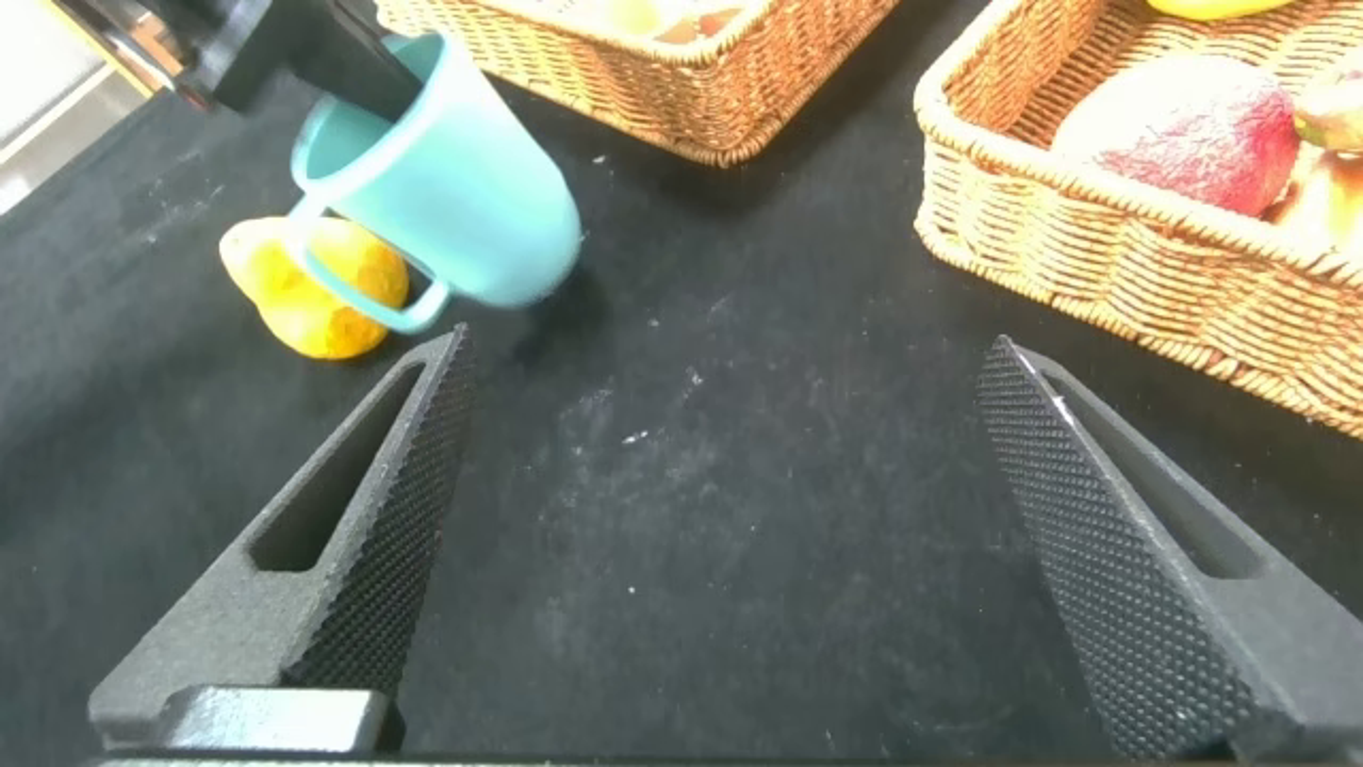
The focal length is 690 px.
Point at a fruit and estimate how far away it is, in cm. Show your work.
Location: (1185, 124)
Edge pixels: (1162, 186), (1204, 56)
Span in pixels = sqrt((1204 - 1162)^2 + (186 - 56)^2) = 137 px
True span ≈ 4.3 cm
Distance = focal length * true span / span in pixels = 690 * 4.3 / 137 = 21.7 cm
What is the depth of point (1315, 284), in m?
0.188
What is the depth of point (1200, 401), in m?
0.235
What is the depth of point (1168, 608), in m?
0.073
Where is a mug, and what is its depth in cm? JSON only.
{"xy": [441, 180], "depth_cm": 25.6}
